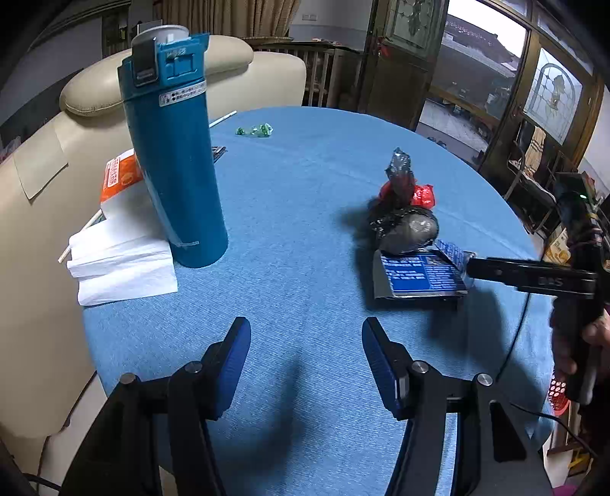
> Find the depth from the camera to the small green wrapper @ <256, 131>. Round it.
0.44 metres
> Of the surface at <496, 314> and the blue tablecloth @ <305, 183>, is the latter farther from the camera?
Yes
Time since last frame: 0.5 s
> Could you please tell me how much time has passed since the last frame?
0.5 s
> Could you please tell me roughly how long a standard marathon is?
About 42.2 kilometres
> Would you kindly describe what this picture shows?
Black robotic grippers reach over a table with a blue cloth holding a bottle, white tissues, a small green wrapper and some black and red plastic bundles, with an open doorway behind.
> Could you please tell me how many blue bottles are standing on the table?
There is one blue bottle on the table.
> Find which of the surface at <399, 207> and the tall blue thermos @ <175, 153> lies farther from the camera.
The surface at <399, 207>
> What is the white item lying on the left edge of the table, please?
It looks like a stack of white paper tissues or napkins.
